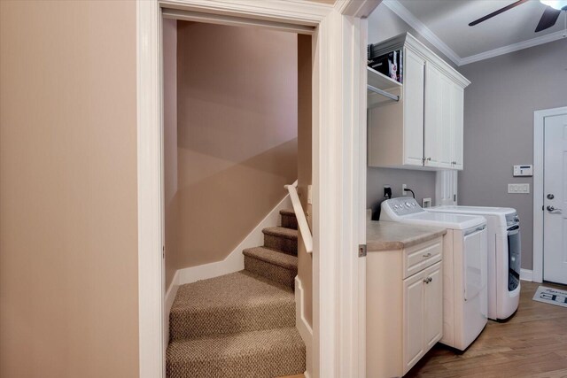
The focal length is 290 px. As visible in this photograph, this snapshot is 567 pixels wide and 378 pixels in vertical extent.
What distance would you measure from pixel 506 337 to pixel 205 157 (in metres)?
2.88

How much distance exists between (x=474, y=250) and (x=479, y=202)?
7.46 ft

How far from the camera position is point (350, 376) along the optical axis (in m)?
1.34

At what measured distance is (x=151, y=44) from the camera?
3.78 ft

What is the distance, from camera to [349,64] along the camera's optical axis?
4.27ft

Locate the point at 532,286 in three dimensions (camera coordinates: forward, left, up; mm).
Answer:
(3451, -3017, -1179)

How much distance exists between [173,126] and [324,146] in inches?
49.7

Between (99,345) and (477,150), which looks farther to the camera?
(477,150)

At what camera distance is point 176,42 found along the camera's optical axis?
2.26m

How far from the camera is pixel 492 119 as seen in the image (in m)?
3.90

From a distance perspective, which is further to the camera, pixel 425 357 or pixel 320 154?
pixel 425 357

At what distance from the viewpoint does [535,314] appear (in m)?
2.71

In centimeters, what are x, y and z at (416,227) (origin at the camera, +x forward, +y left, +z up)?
(202, -95, -28)

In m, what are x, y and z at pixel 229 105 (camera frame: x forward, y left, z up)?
(2.62, 0.49, 0.77)

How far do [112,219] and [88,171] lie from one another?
213 millimetres

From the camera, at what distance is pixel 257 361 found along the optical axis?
1685 mm

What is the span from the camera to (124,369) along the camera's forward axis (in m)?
1.16

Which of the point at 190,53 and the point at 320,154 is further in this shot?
the point at 190,53

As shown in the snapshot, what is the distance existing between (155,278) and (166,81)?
1.30 metres

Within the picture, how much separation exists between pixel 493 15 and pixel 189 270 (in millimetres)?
3332

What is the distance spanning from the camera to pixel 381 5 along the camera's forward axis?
280 cm

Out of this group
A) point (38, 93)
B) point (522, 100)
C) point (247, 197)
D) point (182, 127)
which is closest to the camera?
point (38, 93)

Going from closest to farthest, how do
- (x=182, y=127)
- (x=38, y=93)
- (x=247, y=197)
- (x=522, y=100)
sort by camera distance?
1. (x=38, y=93)
2. (x=182, y=127)
3. (x=247, y=197)
4. (x=522, y=100)
